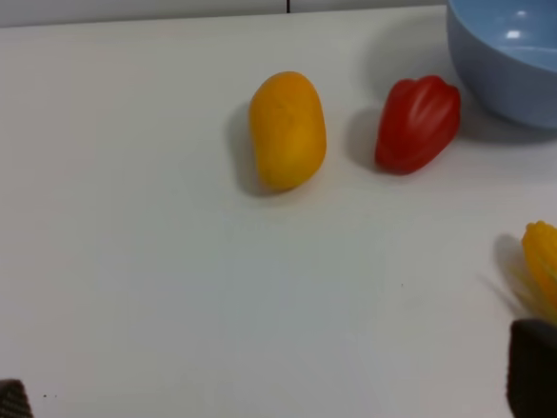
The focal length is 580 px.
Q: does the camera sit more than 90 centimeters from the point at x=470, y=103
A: No
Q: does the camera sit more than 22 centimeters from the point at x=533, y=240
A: Yes
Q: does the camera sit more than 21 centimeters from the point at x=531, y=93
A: Yes
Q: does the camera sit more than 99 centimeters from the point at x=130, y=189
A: No
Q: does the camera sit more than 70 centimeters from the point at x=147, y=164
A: No
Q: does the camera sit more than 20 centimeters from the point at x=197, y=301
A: Yes
